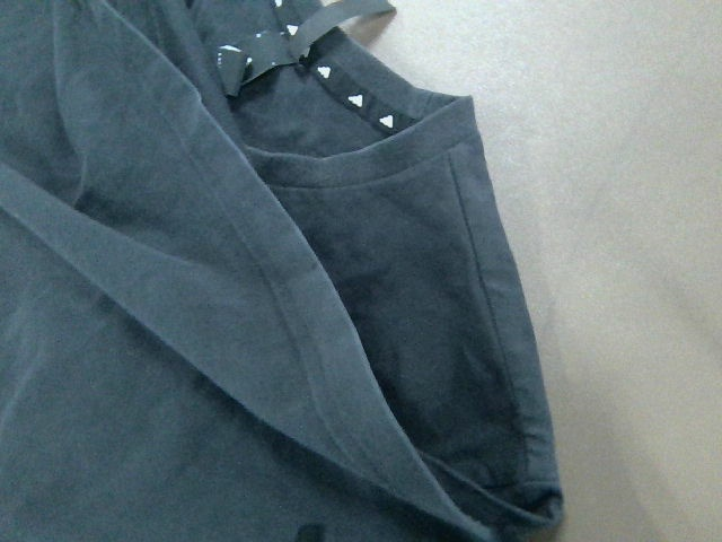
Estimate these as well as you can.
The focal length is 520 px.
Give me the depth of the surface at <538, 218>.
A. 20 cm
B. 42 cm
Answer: A
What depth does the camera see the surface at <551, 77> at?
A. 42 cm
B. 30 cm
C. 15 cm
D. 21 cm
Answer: D
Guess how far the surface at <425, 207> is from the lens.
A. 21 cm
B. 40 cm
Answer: A
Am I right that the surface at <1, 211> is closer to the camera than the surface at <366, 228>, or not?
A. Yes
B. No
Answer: B
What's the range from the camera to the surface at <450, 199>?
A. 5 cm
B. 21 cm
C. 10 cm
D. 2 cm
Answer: B
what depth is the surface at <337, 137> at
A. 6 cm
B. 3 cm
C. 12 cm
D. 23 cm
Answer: D
